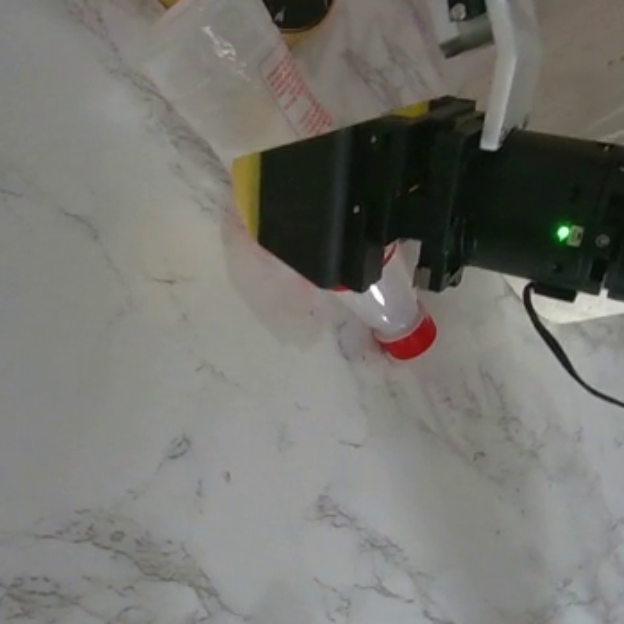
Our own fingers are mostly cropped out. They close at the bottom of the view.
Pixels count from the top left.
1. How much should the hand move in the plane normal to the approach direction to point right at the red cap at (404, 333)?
48 mm right, 90 mm down
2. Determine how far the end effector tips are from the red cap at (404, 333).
286 mm
